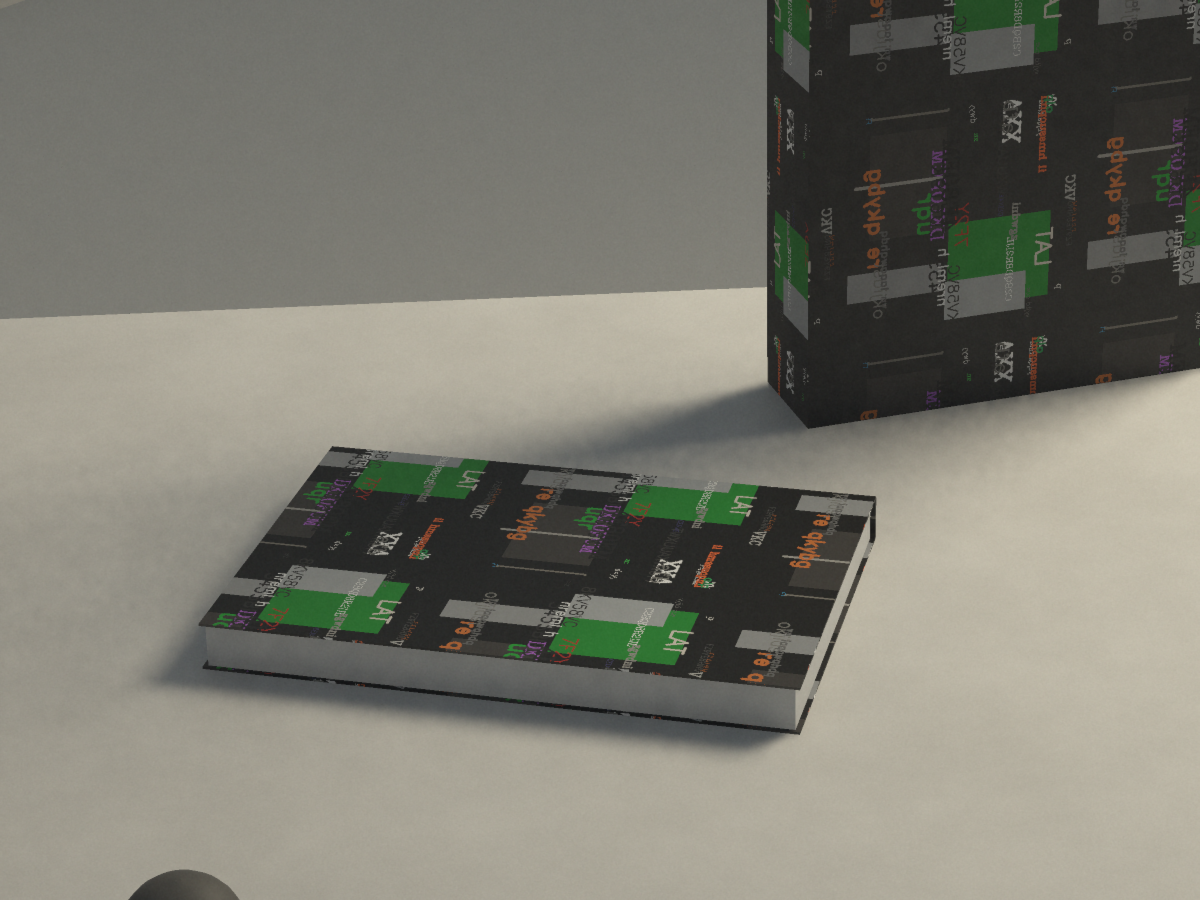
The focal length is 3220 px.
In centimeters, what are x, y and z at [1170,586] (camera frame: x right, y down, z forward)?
(22.8, 5.5, 128.8)

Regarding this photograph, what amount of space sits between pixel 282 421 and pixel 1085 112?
382 millimetres

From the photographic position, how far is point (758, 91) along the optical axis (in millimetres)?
4598

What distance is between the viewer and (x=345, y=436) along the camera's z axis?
143.2 cm

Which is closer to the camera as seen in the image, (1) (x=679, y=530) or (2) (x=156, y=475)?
(1) (x=679, y=530)

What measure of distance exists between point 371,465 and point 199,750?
0.204 meters

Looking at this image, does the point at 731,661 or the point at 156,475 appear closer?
the point at 731,661

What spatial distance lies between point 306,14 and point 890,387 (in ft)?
11.940

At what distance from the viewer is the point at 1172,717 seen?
119.6cm

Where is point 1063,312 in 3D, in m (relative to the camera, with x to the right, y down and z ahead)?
(0.208, -0.062, 1.440)

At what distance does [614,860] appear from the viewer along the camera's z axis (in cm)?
111.8

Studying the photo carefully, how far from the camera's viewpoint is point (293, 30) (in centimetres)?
489.5

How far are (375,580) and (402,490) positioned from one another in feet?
0.260

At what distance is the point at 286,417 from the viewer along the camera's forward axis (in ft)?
4.760

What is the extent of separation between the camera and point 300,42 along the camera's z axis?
484.3 cm

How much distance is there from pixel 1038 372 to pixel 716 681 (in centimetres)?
32.4

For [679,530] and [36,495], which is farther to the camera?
[36,495]

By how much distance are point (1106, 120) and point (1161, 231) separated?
6.4cm

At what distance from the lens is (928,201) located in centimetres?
139.6

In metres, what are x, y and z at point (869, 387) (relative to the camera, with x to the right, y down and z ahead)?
(0.120, -0.028, 1.427)

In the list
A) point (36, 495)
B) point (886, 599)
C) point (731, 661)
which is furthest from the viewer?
point (36, 495)

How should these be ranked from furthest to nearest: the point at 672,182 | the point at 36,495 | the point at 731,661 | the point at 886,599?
1. the point at 672,182
2. the point at 36,495
3. the point at 886,599
4. the point at 731,661

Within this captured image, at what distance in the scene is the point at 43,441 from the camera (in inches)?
56.47
